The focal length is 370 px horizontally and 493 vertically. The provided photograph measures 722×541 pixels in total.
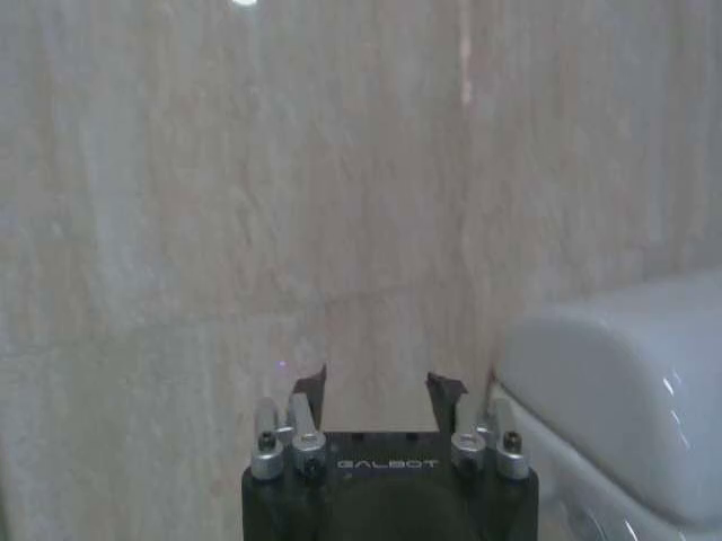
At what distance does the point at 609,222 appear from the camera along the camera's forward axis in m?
0.33

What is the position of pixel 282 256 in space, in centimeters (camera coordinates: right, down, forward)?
(-6.6, -1.2, 29.9)

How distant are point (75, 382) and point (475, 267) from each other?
1.270 feet

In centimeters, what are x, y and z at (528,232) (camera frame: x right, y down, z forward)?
(13.9, -2.8, 30.9)

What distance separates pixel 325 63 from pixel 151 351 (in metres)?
0.26

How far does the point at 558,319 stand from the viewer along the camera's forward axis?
1.017ft

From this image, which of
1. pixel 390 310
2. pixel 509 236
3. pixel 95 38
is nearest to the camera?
pixel 95 38

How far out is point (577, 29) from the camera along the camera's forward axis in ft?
1.07

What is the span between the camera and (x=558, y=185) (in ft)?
1.04

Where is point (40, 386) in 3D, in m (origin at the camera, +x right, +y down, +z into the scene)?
(-0.308, 0.078, 0.349)

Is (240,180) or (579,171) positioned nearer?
(240,180)

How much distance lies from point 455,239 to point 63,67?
0.28m

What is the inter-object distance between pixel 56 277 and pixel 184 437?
0.545 feet

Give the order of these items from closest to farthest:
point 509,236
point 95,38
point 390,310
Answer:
1. point 95,38
2. point 509,236
3. point 390,310

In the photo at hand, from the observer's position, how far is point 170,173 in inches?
10.23

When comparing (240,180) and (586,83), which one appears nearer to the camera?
(240,180)

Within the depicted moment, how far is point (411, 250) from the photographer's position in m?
0.28

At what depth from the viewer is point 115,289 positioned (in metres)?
0.33

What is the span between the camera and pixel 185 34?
0.24 meters

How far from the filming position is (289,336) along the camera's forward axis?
0.36 m

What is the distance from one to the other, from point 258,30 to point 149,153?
0.10m

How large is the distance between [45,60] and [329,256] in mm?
200

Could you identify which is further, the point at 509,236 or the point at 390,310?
the point at 390,310
